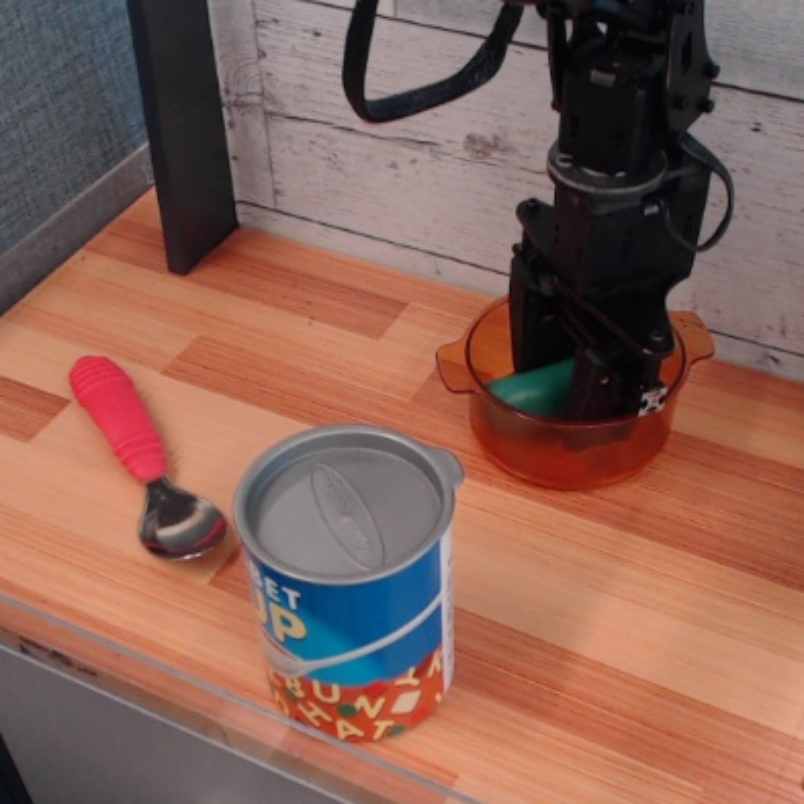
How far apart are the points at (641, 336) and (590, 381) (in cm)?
2.9
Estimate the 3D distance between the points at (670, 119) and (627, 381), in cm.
9.0
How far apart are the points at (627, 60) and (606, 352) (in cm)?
9.8
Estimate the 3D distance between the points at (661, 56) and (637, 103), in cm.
2.2
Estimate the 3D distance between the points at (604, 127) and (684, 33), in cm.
3.9
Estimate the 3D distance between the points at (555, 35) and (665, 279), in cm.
9.8
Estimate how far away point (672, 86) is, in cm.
38.3
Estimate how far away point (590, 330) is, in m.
0.454
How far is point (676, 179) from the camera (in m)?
0.420
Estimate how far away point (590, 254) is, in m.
0.428
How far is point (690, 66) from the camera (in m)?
0.394
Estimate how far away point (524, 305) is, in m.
0.481
